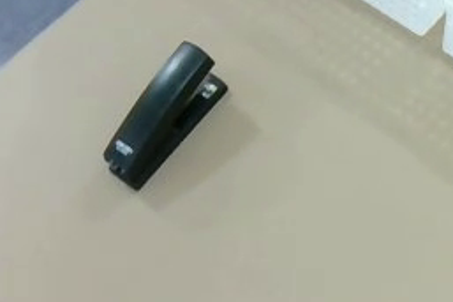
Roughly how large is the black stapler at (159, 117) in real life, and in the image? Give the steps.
Physical span ≈ 11.7 cm
Edges: (111, 171), (211, 60)
Span in pixels = sqrt((211 - 111)^2 + (171 - 60)^2) = 149 px
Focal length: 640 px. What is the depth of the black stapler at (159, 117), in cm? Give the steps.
Distance from the camera = focal length * physical span / span in pixels = 640 * 11.7 / 149 = 50.3 cm
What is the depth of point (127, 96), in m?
0.544
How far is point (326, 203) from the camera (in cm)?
50.2
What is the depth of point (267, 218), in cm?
49.8
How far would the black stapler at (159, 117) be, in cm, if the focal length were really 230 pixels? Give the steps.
Distance from the camera = focal length * physical span / span in pixels = 230 * 11.7 / 149 = 18.1 cm
